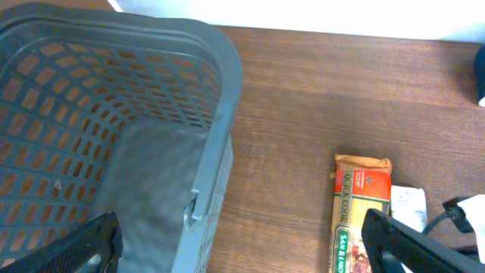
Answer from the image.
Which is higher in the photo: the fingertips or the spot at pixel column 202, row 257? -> The fingertips
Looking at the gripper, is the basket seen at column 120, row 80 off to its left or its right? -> left
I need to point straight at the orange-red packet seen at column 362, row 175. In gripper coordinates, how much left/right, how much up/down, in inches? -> right by 7.8 and down by 6.5
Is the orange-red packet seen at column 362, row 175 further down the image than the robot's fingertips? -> Nope
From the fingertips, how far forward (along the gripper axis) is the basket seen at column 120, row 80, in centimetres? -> 28.7
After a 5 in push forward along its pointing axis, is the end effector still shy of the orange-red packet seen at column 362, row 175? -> Yep
